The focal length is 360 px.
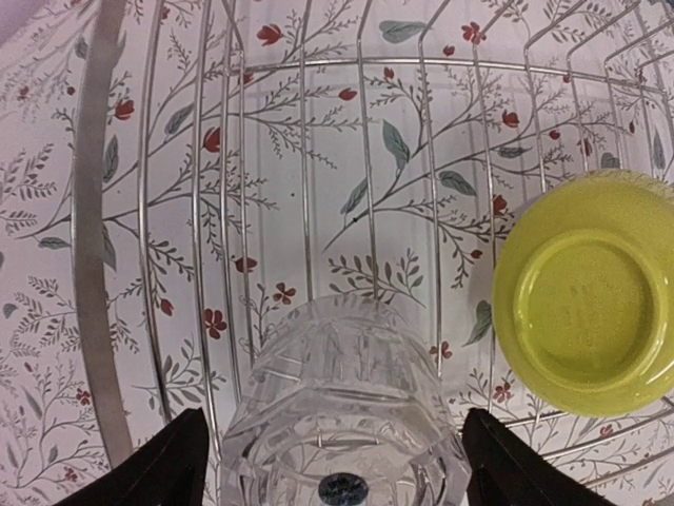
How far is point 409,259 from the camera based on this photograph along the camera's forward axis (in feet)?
0.620

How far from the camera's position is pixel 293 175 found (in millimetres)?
192

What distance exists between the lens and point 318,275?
191 millimetres

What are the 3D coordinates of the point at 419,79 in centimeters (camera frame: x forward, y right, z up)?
(18.8, 5.0, 9.7)

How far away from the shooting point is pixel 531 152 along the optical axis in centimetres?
18.5

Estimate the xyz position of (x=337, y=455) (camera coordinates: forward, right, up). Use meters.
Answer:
(0.077, 0.001, -0.050)

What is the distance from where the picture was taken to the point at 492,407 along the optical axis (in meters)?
0.186

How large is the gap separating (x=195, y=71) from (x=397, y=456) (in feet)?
0.735

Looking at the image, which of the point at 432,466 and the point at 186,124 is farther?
the point at 186,124

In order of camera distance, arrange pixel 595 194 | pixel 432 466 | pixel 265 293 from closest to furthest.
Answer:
pixel 432 466 < pixel 595 194 < pixel 265 293

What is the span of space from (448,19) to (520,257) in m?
0.160

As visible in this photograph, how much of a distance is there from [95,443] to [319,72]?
0.300 metres

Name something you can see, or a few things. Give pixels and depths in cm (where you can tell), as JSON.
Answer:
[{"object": "yellow-green bowl", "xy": [590, 296], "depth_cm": 10.3}, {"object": "clear glass", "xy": [342, 412]}]

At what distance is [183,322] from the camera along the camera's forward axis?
19.5 cm

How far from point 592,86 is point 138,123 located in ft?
0.985

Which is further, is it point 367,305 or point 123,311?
point 123,311

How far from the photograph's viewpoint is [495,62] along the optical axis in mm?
186

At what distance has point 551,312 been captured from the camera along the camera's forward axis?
0.377ft
